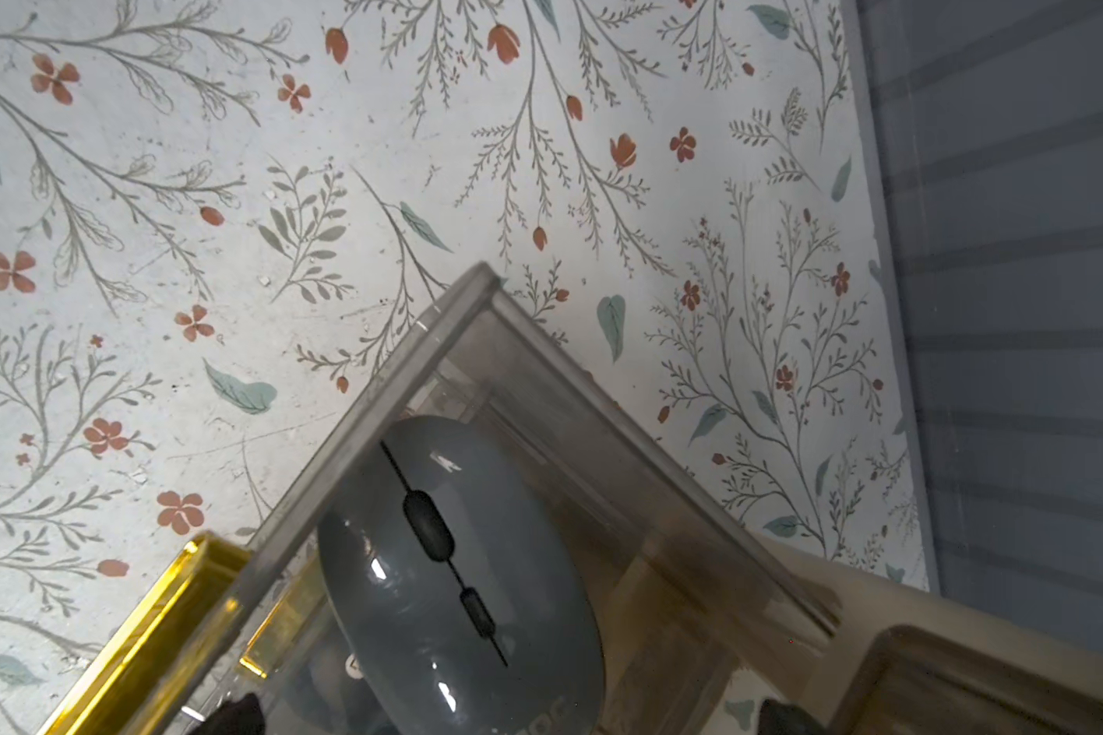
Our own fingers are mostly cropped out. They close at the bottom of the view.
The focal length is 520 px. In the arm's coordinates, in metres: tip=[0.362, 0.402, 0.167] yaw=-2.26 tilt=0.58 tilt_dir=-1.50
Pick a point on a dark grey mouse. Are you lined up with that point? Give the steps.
Dark grey mouse: pixel (452, 578)
Going straight down, the gripper lands at: (431, 613)
Error right in the picture ≈ 0.006 m
Error up in the picture ≈ 0.009 m
Picture right, in the arm's axes = (cos(yaw), sin(yaw)) = (cos(-2.26), sin(-2.26)) = (-0.636, -0.772)
Picture up, in the arm's axes = (-sin(yaw), cos(yaw)) = (0.772, -0.636)
Move = error right · picture right + error up · picture up = 0.006 · (-0.636, -0.772) + 0.009 · (0.772, -0.636) = (0.003, -0.010) m
New position = tip + move = (0.362, 0.402) + (0.003, -0.010) = (0.365, 0.392) m
Distance to move = √(0.003² + (-0.010)²) = 0.010 m
Lined up (within 0.02 m)? 0.010 < 0.02, so yes
